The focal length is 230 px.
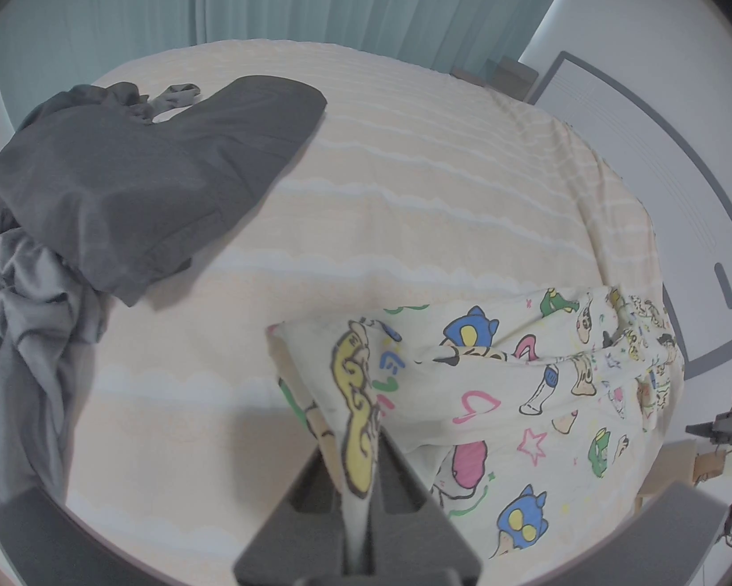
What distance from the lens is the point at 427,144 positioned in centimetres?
26.8

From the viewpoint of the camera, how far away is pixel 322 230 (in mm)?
154

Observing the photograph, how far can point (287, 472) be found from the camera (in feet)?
0.281

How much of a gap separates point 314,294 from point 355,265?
3.4 cm

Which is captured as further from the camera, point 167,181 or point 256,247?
point 256,247

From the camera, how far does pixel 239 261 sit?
12.8cm

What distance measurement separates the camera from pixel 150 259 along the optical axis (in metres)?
0.081

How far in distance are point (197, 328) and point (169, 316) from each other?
0.79 inches

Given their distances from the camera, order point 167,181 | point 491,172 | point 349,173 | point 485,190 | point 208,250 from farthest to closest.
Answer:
point 491,172, point 485,190, point 349,173, point 208,250, point 167,181

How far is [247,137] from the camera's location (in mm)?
152

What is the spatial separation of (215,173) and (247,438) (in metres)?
0.148

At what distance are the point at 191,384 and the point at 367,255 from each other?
12.8 centimetres

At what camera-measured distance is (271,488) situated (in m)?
0.080

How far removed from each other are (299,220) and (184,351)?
10.9 cm

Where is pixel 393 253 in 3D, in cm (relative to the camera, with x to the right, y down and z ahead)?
(1.9, -2.8, 16.0)

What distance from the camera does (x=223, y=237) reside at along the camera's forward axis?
0.133m

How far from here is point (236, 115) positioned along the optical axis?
151mm

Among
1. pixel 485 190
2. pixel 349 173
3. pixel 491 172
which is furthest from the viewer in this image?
pixel 491 172

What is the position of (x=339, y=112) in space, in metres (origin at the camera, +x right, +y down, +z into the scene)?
(-0.033, -0.240, 0.259)

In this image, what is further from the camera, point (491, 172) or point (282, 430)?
point (491, 172)

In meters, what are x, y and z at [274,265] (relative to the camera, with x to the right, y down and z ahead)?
(-0.055, -0.017, 0.132)

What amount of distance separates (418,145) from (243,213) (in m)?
0.233

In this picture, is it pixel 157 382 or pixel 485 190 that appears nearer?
pixel 157 382
